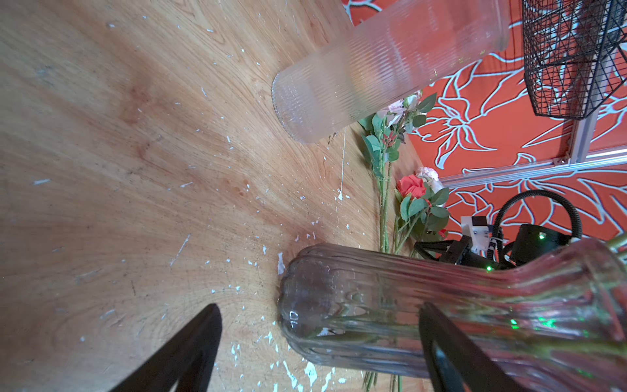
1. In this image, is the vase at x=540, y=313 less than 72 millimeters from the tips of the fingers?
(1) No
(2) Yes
1
